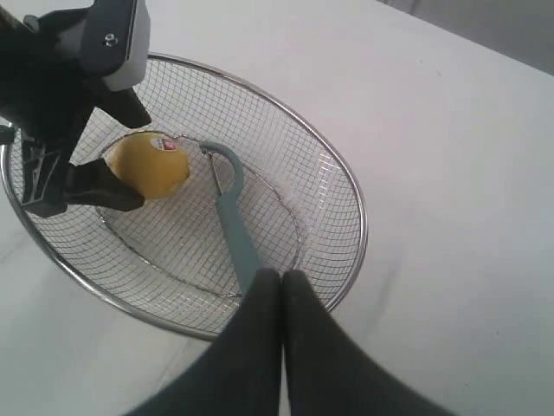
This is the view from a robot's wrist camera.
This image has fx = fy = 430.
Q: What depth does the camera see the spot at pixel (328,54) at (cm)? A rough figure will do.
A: ~51 cm.
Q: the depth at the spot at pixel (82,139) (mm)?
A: ~409 mm.
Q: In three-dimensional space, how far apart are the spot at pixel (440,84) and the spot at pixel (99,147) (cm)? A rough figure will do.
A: ~38 cm.
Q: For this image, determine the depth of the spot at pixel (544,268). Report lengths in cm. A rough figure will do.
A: ~41 cm.
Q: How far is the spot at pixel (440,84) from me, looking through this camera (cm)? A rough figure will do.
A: ~50 cm.
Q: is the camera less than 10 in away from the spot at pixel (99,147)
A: No.
